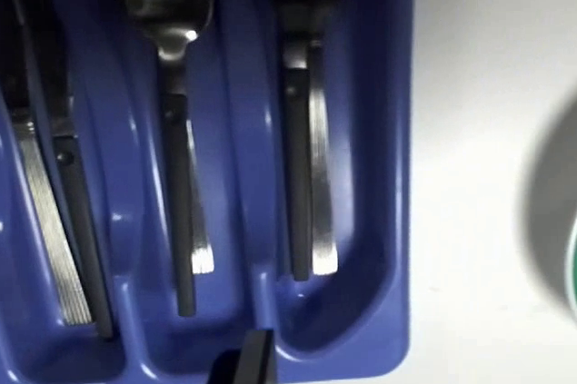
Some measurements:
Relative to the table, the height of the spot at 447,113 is 0.0 centimeters.
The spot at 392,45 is 4.2 centimeters above the table.
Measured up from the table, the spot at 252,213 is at 1.7 centimeters.
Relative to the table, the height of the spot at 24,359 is 3.7 centimeters.
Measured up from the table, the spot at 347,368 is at 4.6 centimeters.
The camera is 33.0 centimeters above the table.
